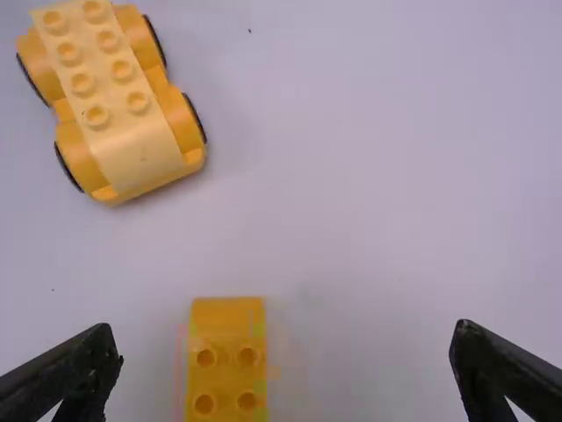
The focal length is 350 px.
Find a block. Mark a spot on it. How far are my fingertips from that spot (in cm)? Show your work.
Where the fingertips would meet: pixel (284, 341), depth ≈ 9.5 cm
Block: pixel (226, 357), depth ≈ 13.0 cm
Ahead = object depth - fingertip depth = 13.0 - 9.5 = 3.5 cm
Right of the fingertips ≈ -2.2 cm
Down from the fingertips ≈ 1.9 cm
Total distance = √(ahead² + right² + down²) = √(3.5² + (-2.2)² + 1.9²) = 4.5 cm
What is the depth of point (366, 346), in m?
0.162
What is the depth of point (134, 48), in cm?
15.5
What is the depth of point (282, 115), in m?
0.189
